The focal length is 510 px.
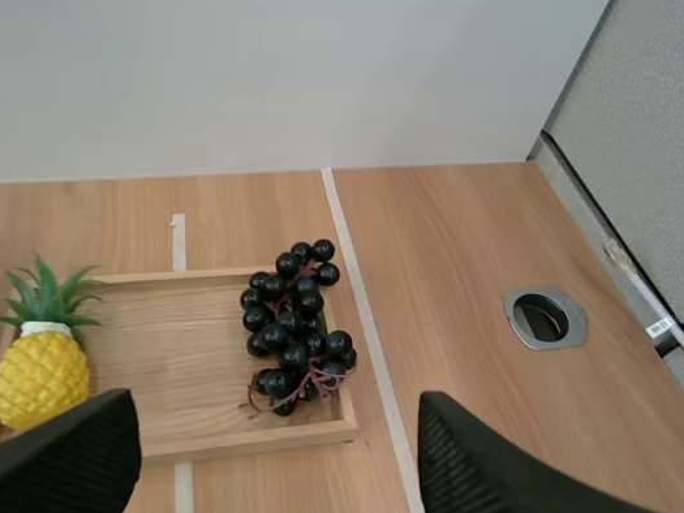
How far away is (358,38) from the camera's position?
473 millimetres

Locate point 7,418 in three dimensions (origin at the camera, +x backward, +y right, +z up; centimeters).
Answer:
(-32.1, -21.8, -10.6)

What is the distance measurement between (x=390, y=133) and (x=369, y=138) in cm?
2.4

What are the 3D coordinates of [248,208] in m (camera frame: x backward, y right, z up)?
(-0.531, -0.098, 0.049)

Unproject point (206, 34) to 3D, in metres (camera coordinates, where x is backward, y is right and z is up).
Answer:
(-0.439, -0.117, 0.192)

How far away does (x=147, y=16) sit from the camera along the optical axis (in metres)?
0.417

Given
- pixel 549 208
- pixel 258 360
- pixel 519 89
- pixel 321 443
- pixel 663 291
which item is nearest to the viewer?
pixel 321 443

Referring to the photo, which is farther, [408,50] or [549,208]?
[549,208]

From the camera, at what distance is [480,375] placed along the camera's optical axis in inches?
17.33

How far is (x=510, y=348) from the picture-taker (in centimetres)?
46.2

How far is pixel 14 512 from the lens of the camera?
0.072m

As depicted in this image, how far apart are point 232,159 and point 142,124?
0.317 feet

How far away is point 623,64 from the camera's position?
0.493m

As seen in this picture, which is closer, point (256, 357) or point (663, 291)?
point (256, 357)

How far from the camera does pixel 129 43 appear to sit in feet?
1.415

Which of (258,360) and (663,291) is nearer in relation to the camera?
(258,360)

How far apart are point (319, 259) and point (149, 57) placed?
0.232 meters

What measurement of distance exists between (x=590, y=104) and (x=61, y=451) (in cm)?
58.5

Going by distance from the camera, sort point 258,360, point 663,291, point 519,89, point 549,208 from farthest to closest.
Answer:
point 549,208 > point 519,89 > point 663,291 > point 258,360

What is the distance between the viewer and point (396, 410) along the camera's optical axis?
409 mm

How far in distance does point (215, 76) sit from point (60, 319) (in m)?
0.254

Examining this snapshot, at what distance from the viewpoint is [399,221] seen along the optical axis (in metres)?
0.545

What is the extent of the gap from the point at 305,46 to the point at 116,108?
0.186 meters
